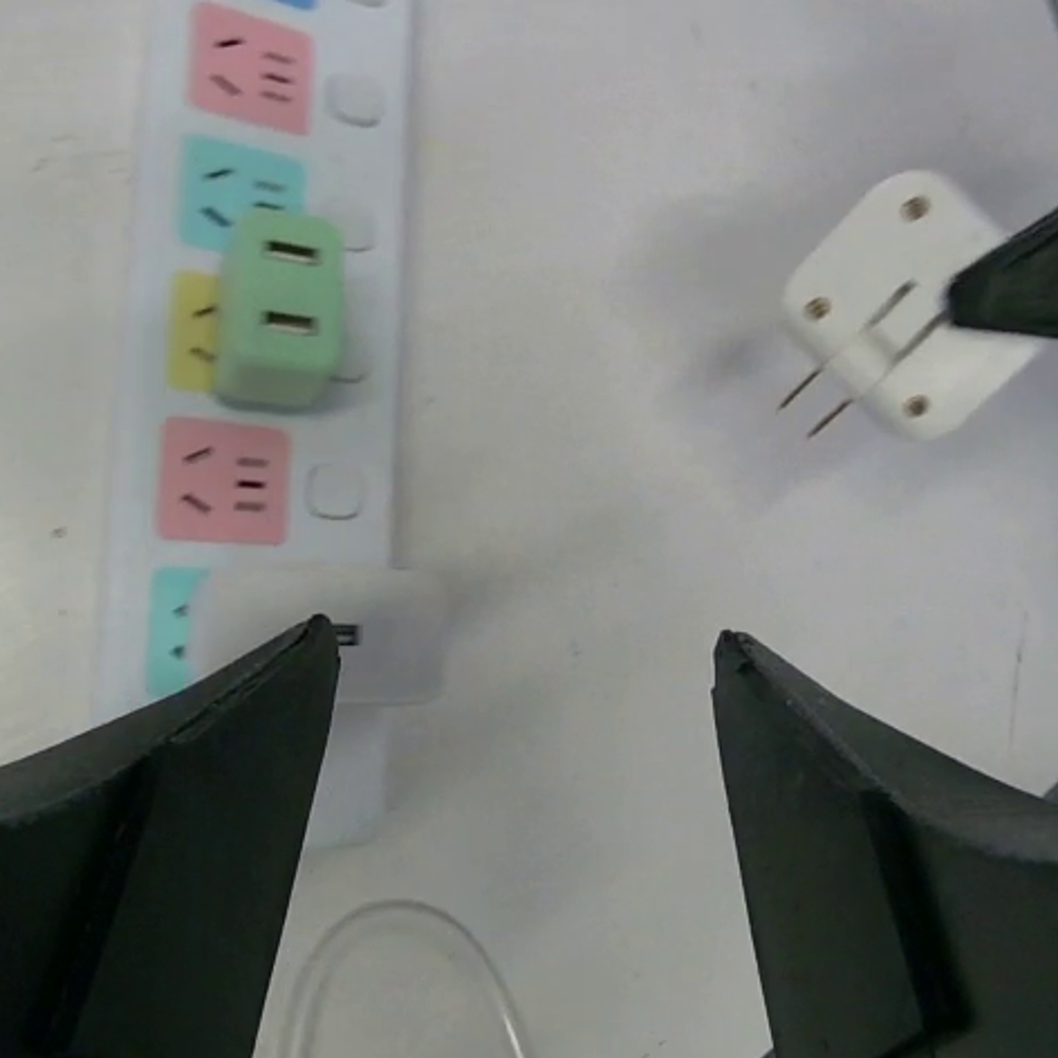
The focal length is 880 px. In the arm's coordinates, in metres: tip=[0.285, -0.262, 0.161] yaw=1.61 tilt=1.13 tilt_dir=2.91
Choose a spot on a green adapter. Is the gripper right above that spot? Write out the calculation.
Green adapter: at (283, 310)
Where the gripper would land: (396, 661)
Error right in the picture ~ -0.030 m
Error up in the picture ~ 0.086 m
Picture right, in the arm's axes = (cos(yaw), sin(yaw)) = (cos(1.61), sin(1.61)) = (-0.039, 0.999)
Picture up, in the arm's axes = (-sin(yaw), cos(yaw)) = (-0.999, -0.039)
Move = error right * picture right + error up * picture up = -0.030 * (-0.039, 0.999) + 0.086 * (-0.999, -0.039) = (-0.085, -0.033) m
Target = tip + move = (0.285, -0.262) + (-0.085, -0.033) = (0.200, -0.295) m
Length of the move = sqrt((-0.085)**2 + (-0.033)**2) = 0.091 m
Lined up (within 0.02 m)? 0.091 >= 0.02, so no
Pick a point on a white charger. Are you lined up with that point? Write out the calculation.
White charger: at (395, 635)
Where the gripper would land: (396, 661)
Error right in the picture ~ -0.001 m
Error up in the picture ~ 0.006 m
Picture right, in the arm's axes = (cos(yaw), sin(yaw)) = (cos(1.61), sin(1.61)) = (-0.039, 0.999)
Picture up, in the arm's axes = (-sin(yaw), cos(yaw)) = (-0.999, -0.039)
Move = error right * picture right + error up * picture up = -0.001 * (-0.039, 0.999) + 0.006 * (-0.999, -0.039) = (-0.006, -0.001) m
Target = tip + move = (0.285, -0.262) + (-0.006, -0.001) = (0.279, -0.263) m
Length of the move = sqrt((-0.006)**2 + (-0.001)**2) = 0.006 m
Lined up (within 0.02 m)? 0.006 < 0.02, so yes
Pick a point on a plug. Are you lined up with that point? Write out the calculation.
Plug: at (895, 337)
Where the gripper would land: (396, 661)
Error right in the picture ~ 0.133 m
Error up in the picture ~ 0.095 m
Picture right, in the arm's axes = (cos(yaw), sin(yaw)) = (cos(1.61), sin(1.61)) = (-0.039, 0.999)
Picture up, in the arm's axes = (-sin(yaw), cos(yaw)) = (-0.999, -0.039)
Move = error right * picture right + error up * picture up = 0.133 * (-0.039, 0.999) + 0.095 * (-0.999, -0.039) = (-0.100, 0.129) m
Target = tip + move = (0.285, -0.262) + (-0.100, 0.129) = (0.185, -0.133) m
Length of the move = sqrt((-0.100)**2 + 0.129**2) = 0.163 m
Lined up (within 0.02 m)? 0.163 >= 0.02, so no
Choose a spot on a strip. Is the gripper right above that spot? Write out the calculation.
Strip: at (366, 292)
Where the gripper would land: (396, 661)
Error right in the picture ~ 0.001 m
Error up in the picture ~ 0.114 m
Picture right, in the arm's axes = (cos(yaw), sin(yaw)) = (cos(1.61), sin(1.61)) = (-0.039, 0.999)
Picture up, in the arm's axes = (-sin(yaw), cos(yaw)) = (-0.999, -0.039)
Move = error right * picture right + error up * picture up = 0.001 * (-0.039, 0.999) + 0.114 * (-0.999, -0.039) = (-0.114, -0.003) m
Target = tip + move = (0.285, -0.262) + (-0.114, -0.003) = (0.171, -0.265) m
Length of the move = sqrt((-0.114)**2 + (-0.003)**2) = 0.114 m
Lined up (within 0.02 m)? 0.114 >= 0.02, so no
